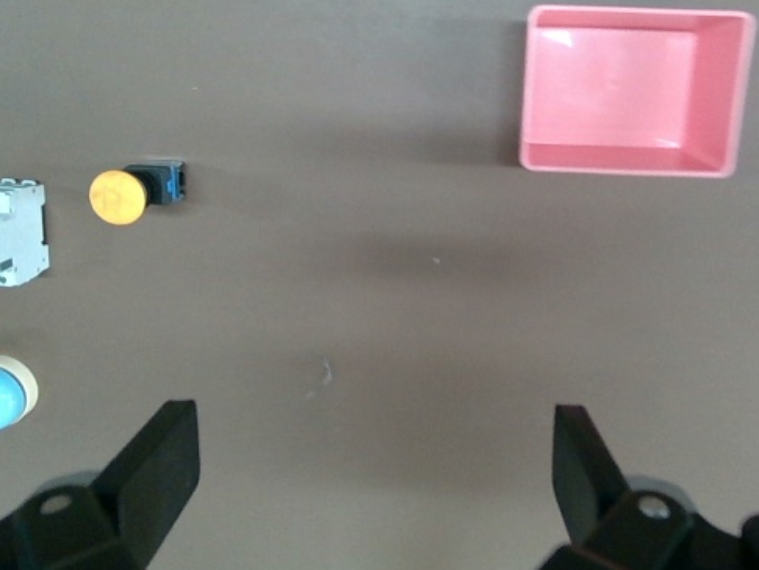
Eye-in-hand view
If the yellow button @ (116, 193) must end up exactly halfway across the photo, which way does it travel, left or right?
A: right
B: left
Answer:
A
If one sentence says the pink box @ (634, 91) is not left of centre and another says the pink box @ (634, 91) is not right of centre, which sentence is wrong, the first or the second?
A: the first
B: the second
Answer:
B
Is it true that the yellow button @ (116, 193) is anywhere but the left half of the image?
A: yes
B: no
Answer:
B
